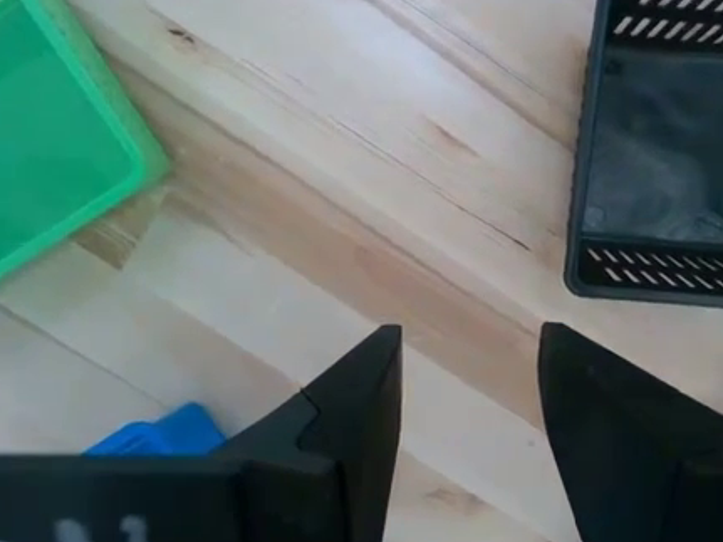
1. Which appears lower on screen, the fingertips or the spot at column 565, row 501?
the spot at column 565, row 501
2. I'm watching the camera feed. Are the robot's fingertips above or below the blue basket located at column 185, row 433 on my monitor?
above
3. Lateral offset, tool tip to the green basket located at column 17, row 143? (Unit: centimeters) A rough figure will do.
18 centimeters left
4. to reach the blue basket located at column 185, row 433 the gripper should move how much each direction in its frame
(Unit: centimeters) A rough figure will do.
11 centimeters left, then 10 centimeters down, then 9 centimeters forward
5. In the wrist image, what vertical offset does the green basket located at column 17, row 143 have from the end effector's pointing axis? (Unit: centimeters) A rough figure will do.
2 centimeters up
